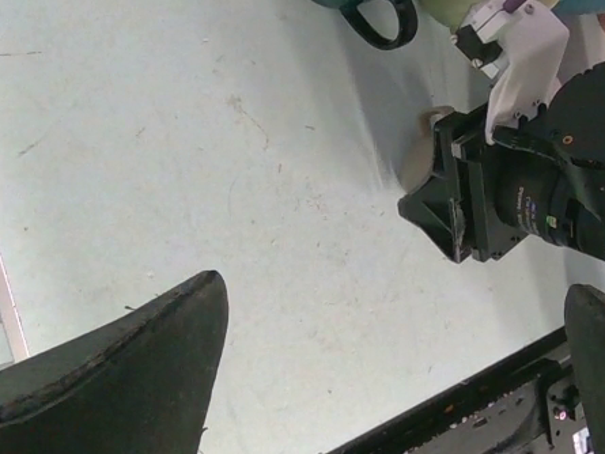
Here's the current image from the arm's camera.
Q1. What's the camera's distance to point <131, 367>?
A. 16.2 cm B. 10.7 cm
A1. B

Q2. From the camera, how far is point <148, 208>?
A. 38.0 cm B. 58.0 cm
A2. A

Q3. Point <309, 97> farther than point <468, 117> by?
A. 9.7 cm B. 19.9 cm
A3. A

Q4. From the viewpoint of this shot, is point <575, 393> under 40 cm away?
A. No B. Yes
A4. A

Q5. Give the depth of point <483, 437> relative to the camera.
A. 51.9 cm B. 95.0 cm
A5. A

